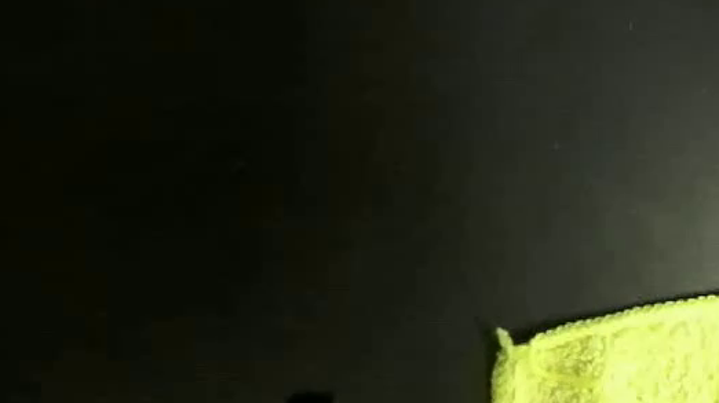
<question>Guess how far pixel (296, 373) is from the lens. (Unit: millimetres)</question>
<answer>276</answer>
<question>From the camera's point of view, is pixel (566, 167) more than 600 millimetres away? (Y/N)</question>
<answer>N</answer>
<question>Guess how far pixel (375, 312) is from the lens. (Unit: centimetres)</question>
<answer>27.7</answer>
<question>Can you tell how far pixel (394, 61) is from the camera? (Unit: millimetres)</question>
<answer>272</answer>
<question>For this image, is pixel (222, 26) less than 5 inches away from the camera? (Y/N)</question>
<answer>N</answer>
